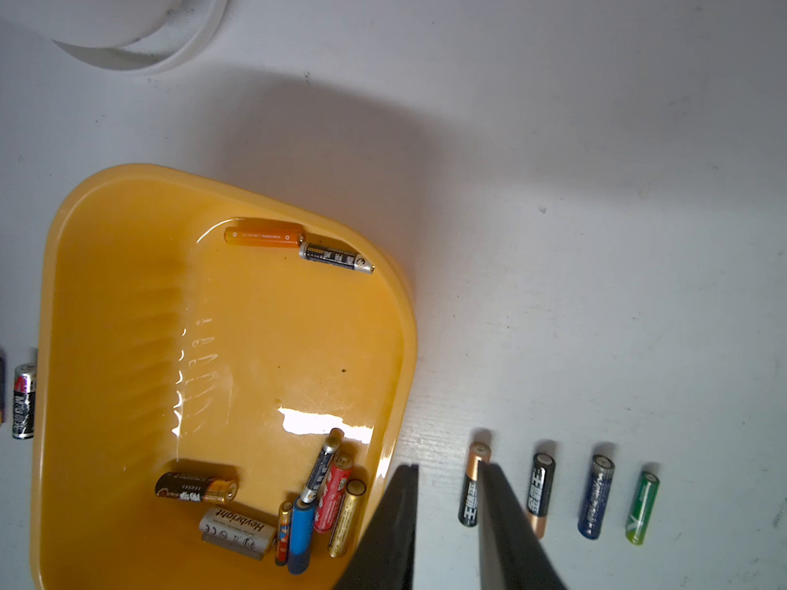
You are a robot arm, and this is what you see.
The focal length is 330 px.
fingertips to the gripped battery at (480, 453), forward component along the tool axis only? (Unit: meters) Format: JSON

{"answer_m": 0.079}

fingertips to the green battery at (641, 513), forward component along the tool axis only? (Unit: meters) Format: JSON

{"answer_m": 0.066}

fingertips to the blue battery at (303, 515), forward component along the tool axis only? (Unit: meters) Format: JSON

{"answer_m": 0.068}

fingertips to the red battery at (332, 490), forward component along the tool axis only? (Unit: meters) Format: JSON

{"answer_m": 0.073}

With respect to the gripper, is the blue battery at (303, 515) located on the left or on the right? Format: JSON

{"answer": "left"}

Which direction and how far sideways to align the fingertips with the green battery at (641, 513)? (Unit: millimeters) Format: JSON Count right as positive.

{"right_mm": 124}

